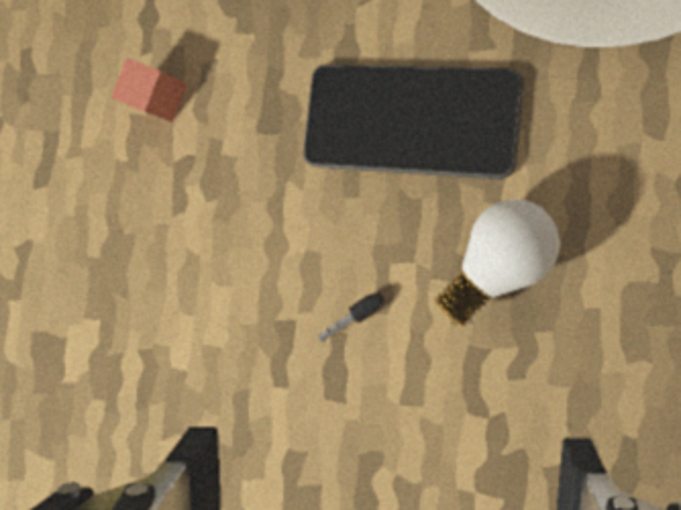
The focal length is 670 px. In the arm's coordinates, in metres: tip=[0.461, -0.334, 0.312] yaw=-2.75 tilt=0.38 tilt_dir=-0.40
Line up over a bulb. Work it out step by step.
Bulb: at (502, 258)
Spot straight below the gripper: (515, 373)
Offset right in the image: about -0.001 m
Offset up in the image: about 0.070 m
Image right, in the arm's axes = (cos(yaw), sin(yaw)) = (cos(-2.75), sin(-2.75)) = (-0.924, -0.382)
Image up, in the arm's axes = (-sin(yaw), cos(yaw)) = (0.382, -0.924)
Move = offset right * image right + offset up * image up = -0.001 * (-0.924, -0.382) + 0.070 * (0.382, -0.924) = (0.028, -0.064) m
Goal = tip + move = (0.461, -0.334) + (0.028, -0.064) = (0.489, -0.398) m
Length of the move = sqrt(0.028^2 + (-0.064)^2) = 0.070 m
Already lined up (within 0.02 m)? 0.070 >= 0.02, so no
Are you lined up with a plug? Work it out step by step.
Plug: at (355, 313)
Spot straight below the gripper: (515, 373)
Offset right in the image: about -0.103 m
Offset up in the image: about 0.033 m
Image right, in the arm's axes = (cos(yaw), sin(yaw)) = (cos(-2.75), sin(-2.75)) = (-0.924, -0.382)
Image up, in the arm's axes = (-sin(yaw), cos(yaw)) = (0.382, -0.924)
Move = offset right * image right + offset up * image up = -0.103 * (-0.924, -0.382) + 0.033 * (0.382, -0.924) = (0.108, 0.009) m
Goal = tip + move = (0.461, -0.334) + (0.108, 0.009) = (0.569, -0.325) m
Length of the move = sqrt(0.108^2 + 0.009^2) = 0.108 m
Lined up (within 0.02 m)? 0.108 >= 0.02, so no
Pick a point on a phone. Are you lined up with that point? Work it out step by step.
Phone: at (414, 119)
Spot straight below the gripper: (515, 373)
Offset right in the image: about -0.070 m
Offset up in the image: about 0.161 m
Image right, in the arm's axes = (cos(yaw), sin(yaw)) = (cos(-2.75), sin(-2.75)) = (-0.924, -0.382)
Image up, in the arm's axes = (-sin(yaw), cos(yaw)) = (0.382, -0.924)
Move = offset right * image right + offset up * image up = -0.070 * (-0.924, -0.382) + 0.161 * (0.382, -0.924) = (0.126, -0.122) m
Goal = tip + move = (0.461, -0.334) + (0.126, -0.122) = (0.587, -0.456) m
Length of the move = sqrt(0.126^2 + (-0.122)^2) = 0.175 m
Lined up (within 0.02 m)? 0.175 >= 0.02, so no
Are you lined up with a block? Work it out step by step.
Block: at (149, 90)
Spot straight below the gripper: (515, 373)
Offset right in the image: about -0.255 m
Offset up in the image: about 0.181 m
Image right, in the arm's axes = (cos(yaw), sin(yaw)) = (cos(-2.75), sin(-2.75)) = (-0.924, -0.382)
Image up, in the arm's axes = (-sin(yaw), cos(yaw)) = (0.382, -0.924)
Move = offset right * image right + offset up * image up = -0.255 * (-0.924, -0.382) + 0.181 * (0.382, -0.924) = (0.305, -0.070) m
Goal = tip + move = (0.461, -0.334) + (0.305, -0.070) = (0.766, -0.404) m
Length of the move = sqrt(0.305^2 + (-0.070)^2) = 0.313 m
Lined up (within 0.02 m)? 0.313 >= 0.02, so no
